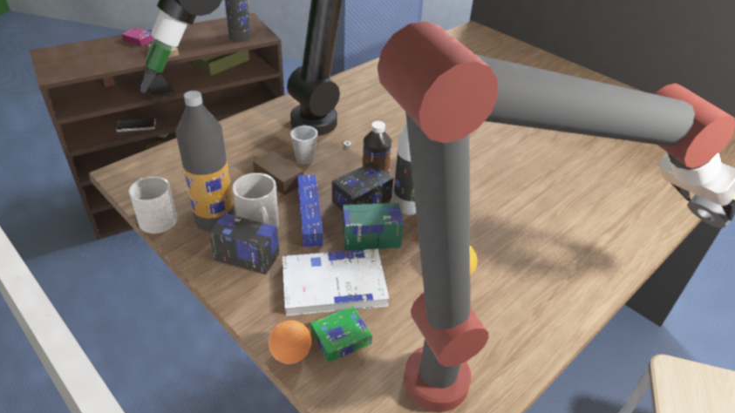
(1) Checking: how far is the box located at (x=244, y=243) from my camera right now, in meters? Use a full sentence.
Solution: Looking through the camera, the box located at (x=244, y=243) is about 1.10 m away.
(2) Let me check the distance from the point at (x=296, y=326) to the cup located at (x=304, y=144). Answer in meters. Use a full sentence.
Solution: The Euclidean distance from the point at (x=296, y=326) to the cup located at (x=304, y=144) measures 0.54 m.
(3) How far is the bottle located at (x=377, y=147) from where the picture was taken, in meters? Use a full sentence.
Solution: Judging by eye, the bottle located at (x=377, y=147) is 1.32 m from the camera.
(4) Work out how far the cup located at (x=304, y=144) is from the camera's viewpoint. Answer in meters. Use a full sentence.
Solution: The range from the camera to the cup located at (x=304, y=144) is 1.37 m.
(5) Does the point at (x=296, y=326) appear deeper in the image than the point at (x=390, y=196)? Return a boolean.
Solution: false
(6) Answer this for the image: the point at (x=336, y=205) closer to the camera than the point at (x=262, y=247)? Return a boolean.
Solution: false
